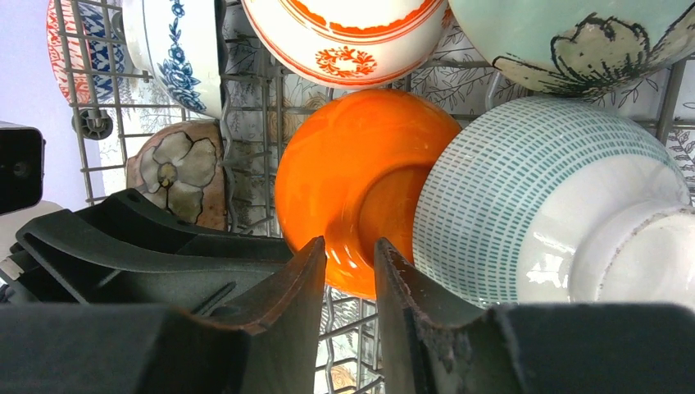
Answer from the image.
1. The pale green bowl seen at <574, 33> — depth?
10.8 centimetres.
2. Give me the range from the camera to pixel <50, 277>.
15.9 centimetres.
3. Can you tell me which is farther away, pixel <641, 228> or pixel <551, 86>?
Pixel <551, 86>.
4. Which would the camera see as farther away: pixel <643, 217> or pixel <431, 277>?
Pixel <431, 277>.
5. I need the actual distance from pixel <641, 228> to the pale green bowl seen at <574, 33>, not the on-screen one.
6.1 centimetres.
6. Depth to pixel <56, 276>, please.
14.8 centimetres.
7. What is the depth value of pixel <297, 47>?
15.7 centimetres.
